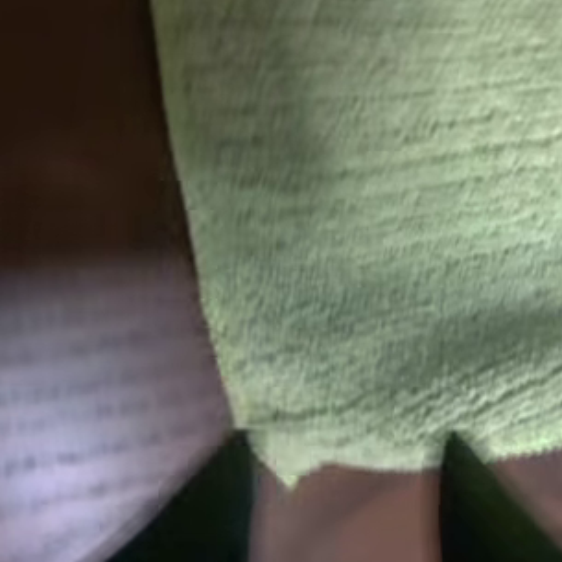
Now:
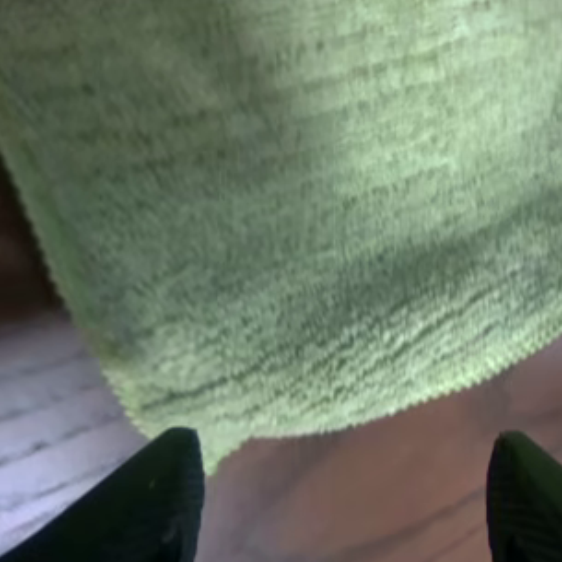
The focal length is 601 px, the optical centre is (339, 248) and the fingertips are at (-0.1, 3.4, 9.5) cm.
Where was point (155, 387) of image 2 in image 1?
[265, 405]
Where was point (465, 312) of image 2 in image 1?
[547, 381]
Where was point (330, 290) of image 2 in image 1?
[426, 342]
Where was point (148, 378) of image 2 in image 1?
[261, 396]
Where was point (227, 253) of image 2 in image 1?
[343, 296]
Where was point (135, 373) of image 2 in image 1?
[251, 390]
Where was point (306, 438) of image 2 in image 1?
[381, 473]
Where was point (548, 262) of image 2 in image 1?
out of view
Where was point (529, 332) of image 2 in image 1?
out of view
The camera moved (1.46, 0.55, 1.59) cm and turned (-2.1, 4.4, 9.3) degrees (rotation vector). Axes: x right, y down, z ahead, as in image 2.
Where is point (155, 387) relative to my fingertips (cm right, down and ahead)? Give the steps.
Same point in image 1: (265, 405)
Lens distortion: small
With the camera's turn undone = (265, 405) rotated by (2.1, -4.4, -9.3) degrees = (243, 397)
Parallax in x = 243 - 155 = 88 px
Pixels from centre = 243 - 339 = -96 px
Depth = (focal length · move right - pixels from centre · move ahead) / parallax = (601 · 1.46 - (-96) · 1.59) / 88 = (877.46 - (-152.64)) / 88 = 1030.1 / 88 = 11.7 cm
Right of the camera = (x - centre x) · depth / focal length = (155 - 339) · 11.7 / 601 = -3.6 cm
Down from the camera = (y - centre y) · depth / focal length = (387 - 248) · 11.7 / 601 = 2.7 cm
Offset = (right, down, depth) - fingertips = (-3.6, 2.7, 11.7) - (-0.1, 3.4, 9.5) = (-3.5, -0.7, 2.2) cm
Is that point where the fingertips would close? no
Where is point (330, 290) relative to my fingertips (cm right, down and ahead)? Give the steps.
Same point in image 1: (426, 342)
Lens distortion: small
With the camera's turn undone = (426, 342) rotated by (2.1, -4.4, -9.3) degrees = (391, 308)
Parallax in x = 391 - 330 = 61 px
Pixels from centre = 391 - 339 = 52 px
Depth = (focal length · move right - pixels from centre · move ahead) / parallax = (601 · 1.46 - 52 · 1.59) / 61 = (877.46 - 82.68) / 61 = 794.78 / 61 = 13.0 cm
Right of the camera = (x - centre x) · depth / focal length = (330 - 339) · 13.0 / 601 = -0.2 cm
Down from the camera = (y - centre y) · depth / focal length = (290 - 248) · 13.0 / 601 = 0.9 cm
Offset = (right, down, depth) - fingertips = (-0.2, 0.9, 13.0) - (-0.1, 3.4, 9.5) = (-0.1, -2.5, 3.5) cm
Is that point where the fingertips would close? no
